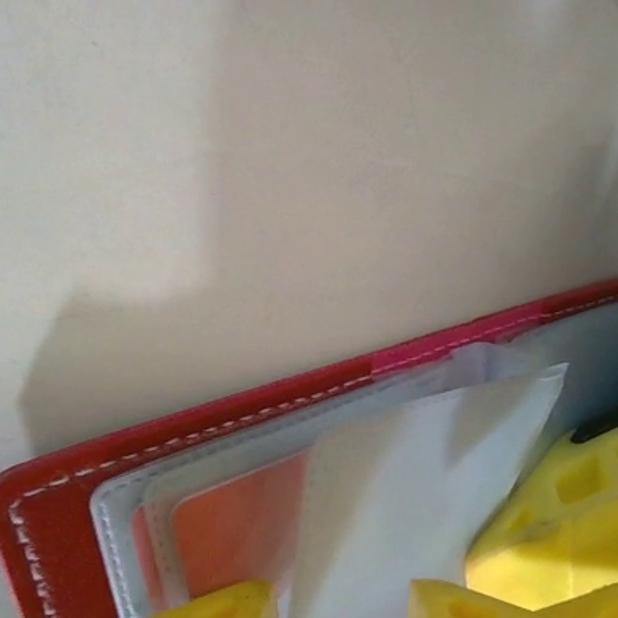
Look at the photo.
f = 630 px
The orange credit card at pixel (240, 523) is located two centimetres from the end effector's fingertips.
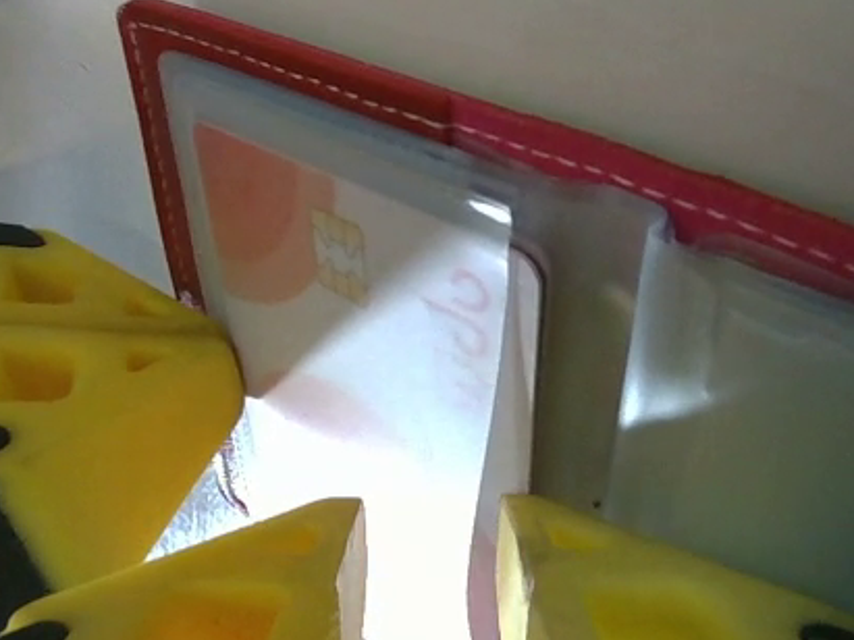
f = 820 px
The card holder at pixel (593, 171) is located five centimetres from the end effector's fingertips.
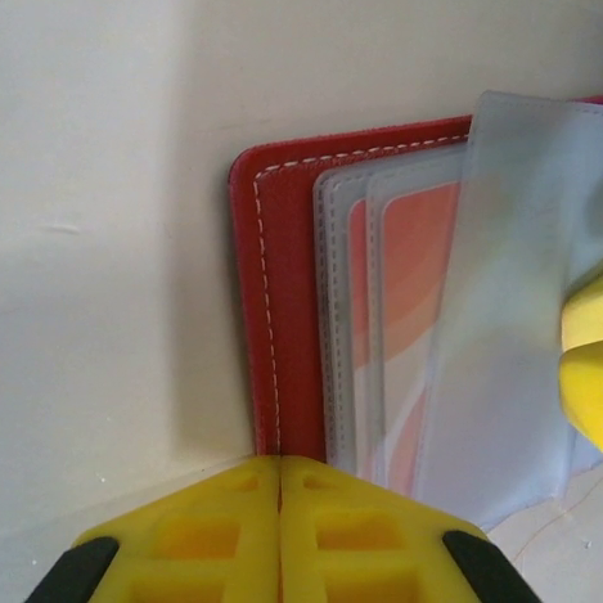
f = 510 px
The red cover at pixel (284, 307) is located three centimetres from the end effector's fingertips.
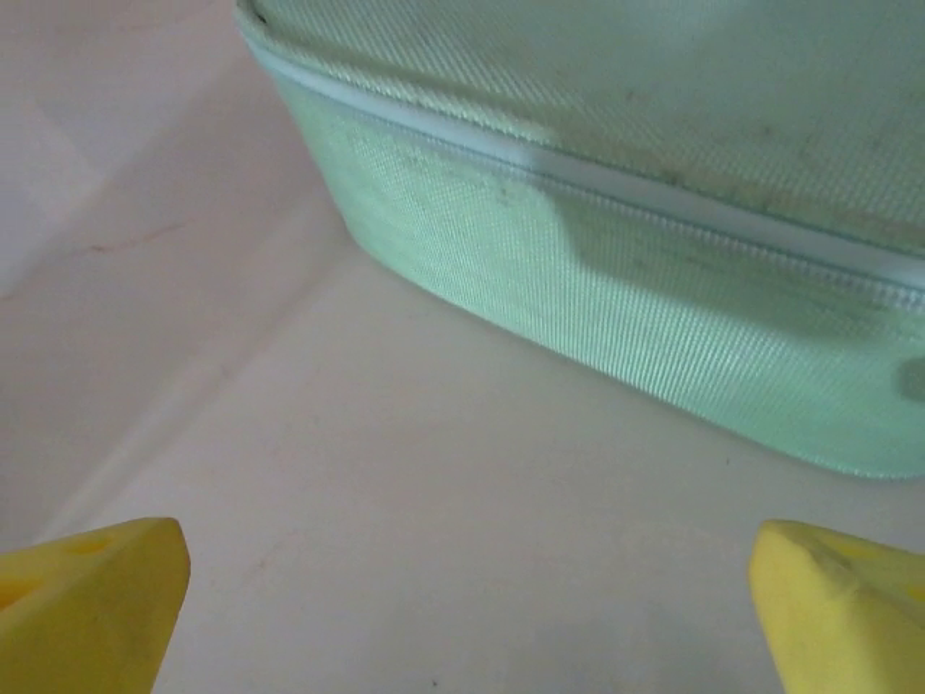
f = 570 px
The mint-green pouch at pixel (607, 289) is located eight centimetres from the end effector's fingertips.
